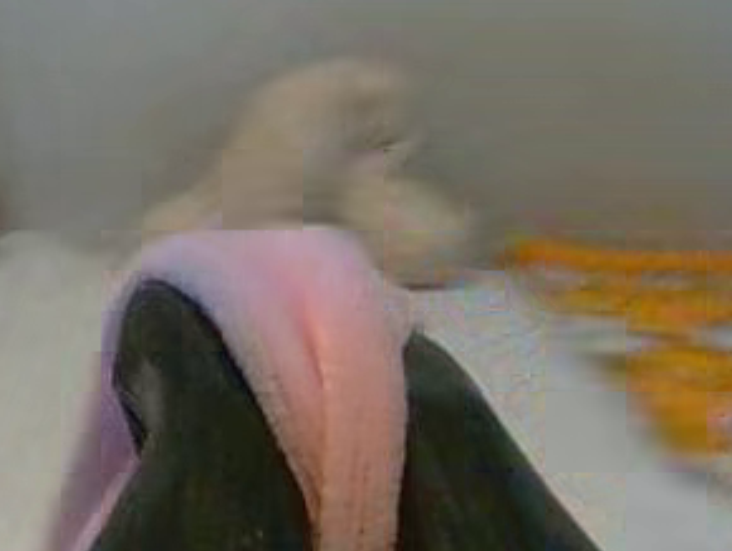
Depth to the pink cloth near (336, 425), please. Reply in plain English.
The pink cloth near (336, 425) sits 0.072 meters from the camera.

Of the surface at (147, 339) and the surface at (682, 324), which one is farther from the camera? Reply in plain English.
In this photo, of the surface at (682, 324) and the surface at (147, 339), the more distant one is the surface at (682, 324).

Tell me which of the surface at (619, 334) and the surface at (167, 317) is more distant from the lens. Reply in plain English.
Of the surface at (619, 334) and the surface at (167, 317), the more remote from the camera is the surface at (619, 334).

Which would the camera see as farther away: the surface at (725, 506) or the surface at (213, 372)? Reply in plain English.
When the surface at (725, 506) and the surface at (213, 372) are compared by camera distance, the farther is the surface at (725, 506).

